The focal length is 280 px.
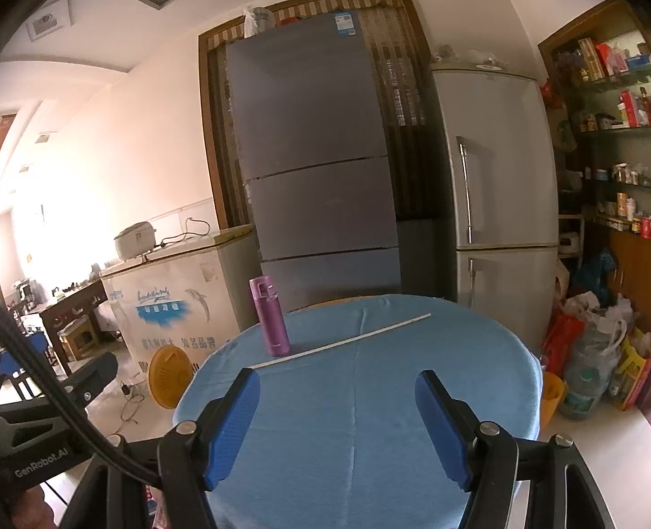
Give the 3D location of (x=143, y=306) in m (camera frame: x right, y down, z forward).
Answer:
(-1.109, 0.220, 1.415)

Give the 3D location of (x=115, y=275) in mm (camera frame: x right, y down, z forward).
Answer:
(-1328, 21, 1392)

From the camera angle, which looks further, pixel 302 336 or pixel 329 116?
pixel 329 116

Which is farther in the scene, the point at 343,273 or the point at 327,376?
the point at 343,273

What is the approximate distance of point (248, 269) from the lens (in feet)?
4.92

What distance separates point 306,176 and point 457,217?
602 millimetres

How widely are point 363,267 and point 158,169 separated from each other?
6.255ft

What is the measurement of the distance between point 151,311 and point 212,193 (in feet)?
3.03

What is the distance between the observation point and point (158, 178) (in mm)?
1909

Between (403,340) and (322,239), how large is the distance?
531mm

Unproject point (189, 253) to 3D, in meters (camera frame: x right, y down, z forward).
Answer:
(-0.672, -0.071, 1.266)

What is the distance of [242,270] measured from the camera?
1438mm

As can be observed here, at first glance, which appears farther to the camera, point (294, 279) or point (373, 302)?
point (294, 279)

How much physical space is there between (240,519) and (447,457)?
1.312 feet

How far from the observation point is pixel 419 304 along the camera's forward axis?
0.89m

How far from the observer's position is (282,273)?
1.15m

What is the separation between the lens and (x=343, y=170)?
0.99 meters

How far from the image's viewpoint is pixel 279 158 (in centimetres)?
102.0

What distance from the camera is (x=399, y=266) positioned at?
104.5cm

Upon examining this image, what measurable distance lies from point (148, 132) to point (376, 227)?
2147 mm

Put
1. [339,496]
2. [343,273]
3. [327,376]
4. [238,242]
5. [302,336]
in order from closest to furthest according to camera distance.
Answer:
[339,496] → [327,376] → [302,336] → [343,273] → [238,242]

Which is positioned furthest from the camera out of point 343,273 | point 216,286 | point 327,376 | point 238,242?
point 238,242

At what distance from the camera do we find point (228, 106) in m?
1.72
